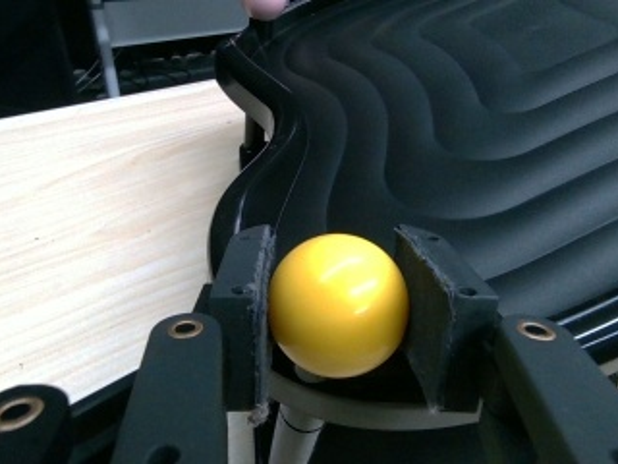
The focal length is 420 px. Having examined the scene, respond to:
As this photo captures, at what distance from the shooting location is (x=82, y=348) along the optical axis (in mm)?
216

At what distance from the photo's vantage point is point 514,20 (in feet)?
0.735

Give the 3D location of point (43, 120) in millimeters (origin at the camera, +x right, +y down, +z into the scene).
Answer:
(-235, -98, 362)

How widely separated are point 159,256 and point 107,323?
0.055 m

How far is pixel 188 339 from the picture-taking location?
65 mm

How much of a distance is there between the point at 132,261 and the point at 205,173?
10.4 centimetres

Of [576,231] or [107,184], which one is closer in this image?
[576,231]

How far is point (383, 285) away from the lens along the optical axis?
89mm

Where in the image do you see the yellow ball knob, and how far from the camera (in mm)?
(337,306), 85 mm

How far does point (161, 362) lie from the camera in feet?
0.196

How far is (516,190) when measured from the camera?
0.489 feet

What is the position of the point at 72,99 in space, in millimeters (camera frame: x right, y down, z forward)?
(-748, -418, 1298)

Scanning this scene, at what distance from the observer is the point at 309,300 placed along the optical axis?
0.086 m

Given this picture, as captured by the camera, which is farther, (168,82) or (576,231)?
(168,82)

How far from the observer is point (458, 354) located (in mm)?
74

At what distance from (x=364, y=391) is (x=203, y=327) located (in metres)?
0.046

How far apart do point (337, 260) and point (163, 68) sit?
208.2 centimetres

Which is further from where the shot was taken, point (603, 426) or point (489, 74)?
point (489, 74)
